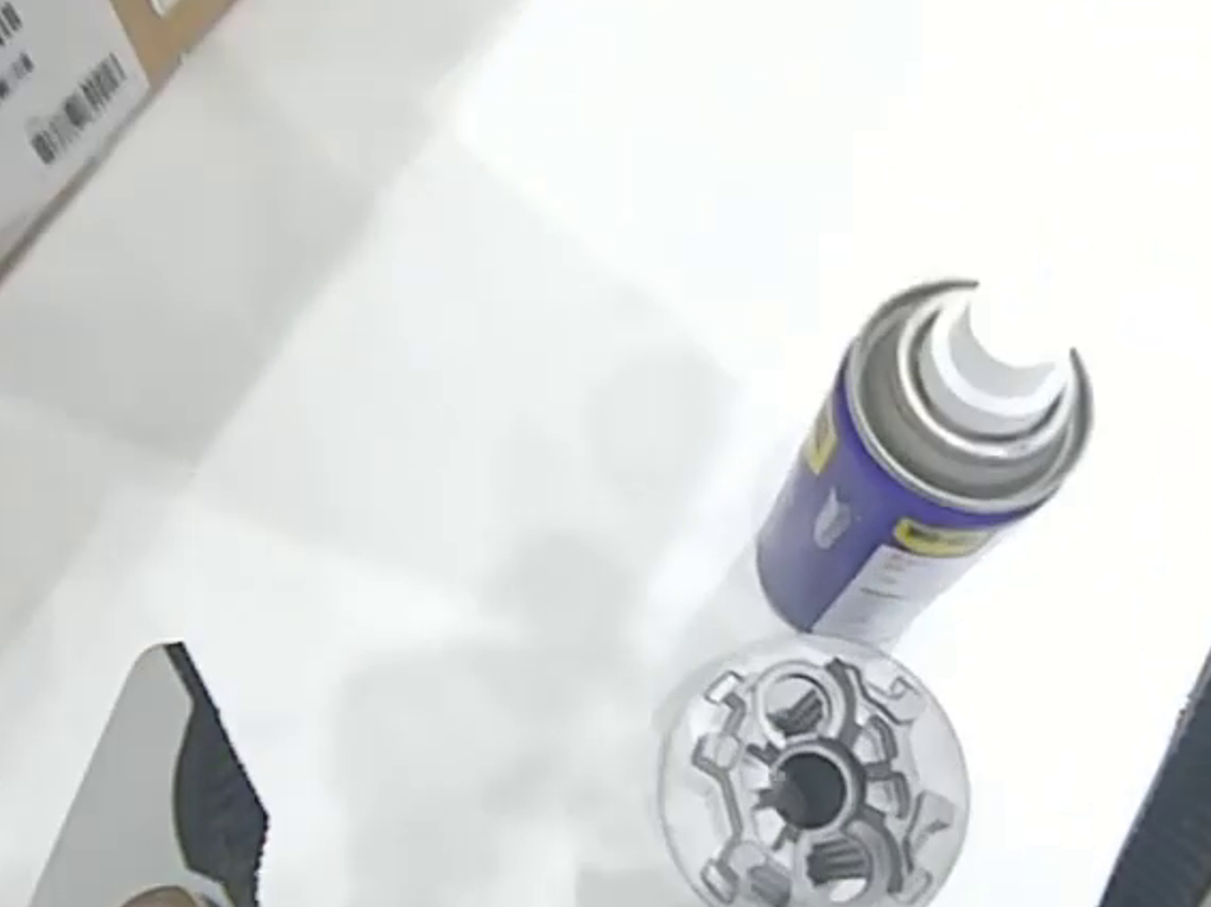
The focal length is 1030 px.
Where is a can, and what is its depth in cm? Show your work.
Pixel: (942, 435)
Endpoints: (820, 410), (999, 534)
Size in pixels = sqrt((999 - 820)^2 + (534 - 410)^2) = 218 px
Real size: about 3.8 cm
Distance = focal length * real size / size in pixels = 1030 * 3.8 / 218 = 18.0 cm
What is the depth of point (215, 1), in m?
0.275
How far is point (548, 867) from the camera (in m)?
0.231
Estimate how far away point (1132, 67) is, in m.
0.316
